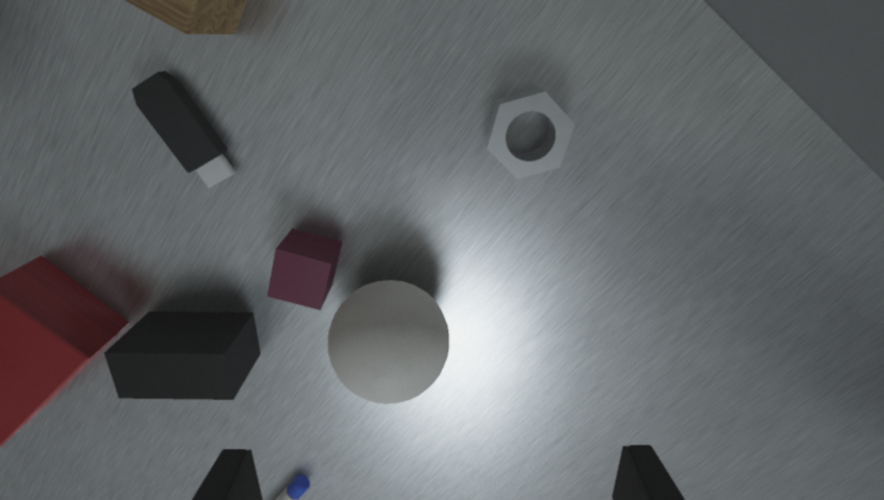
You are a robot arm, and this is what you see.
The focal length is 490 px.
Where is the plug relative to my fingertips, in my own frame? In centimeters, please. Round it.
11 to the left / 5 up / 14 forward

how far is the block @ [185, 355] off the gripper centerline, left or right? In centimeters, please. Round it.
12 to the left

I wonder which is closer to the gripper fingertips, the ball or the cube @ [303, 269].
ball

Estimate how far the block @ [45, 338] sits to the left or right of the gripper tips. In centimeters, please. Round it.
18 to the left

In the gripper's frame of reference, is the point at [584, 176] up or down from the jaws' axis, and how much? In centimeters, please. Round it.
3 up

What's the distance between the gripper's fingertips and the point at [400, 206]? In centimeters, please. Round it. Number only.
14

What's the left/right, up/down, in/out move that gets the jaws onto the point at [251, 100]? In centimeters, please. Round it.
8 to the left / 6 up / 14 forward

